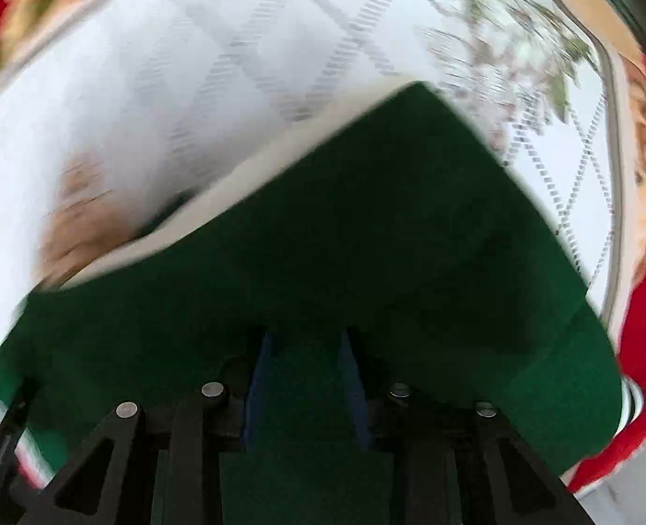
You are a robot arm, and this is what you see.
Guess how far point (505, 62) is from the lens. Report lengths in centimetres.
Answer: 8.4 centimetres.
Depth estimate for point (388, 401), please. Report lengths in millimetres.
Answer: 71 millimetres.
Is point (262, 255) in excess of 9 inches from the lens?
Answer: No.
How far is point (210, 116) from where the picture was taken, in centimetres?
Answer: 9.7 centimetres.
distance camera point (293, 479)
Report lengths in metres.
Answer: 0.086 metres.
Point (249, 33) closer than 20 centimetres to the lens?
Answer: Yes.
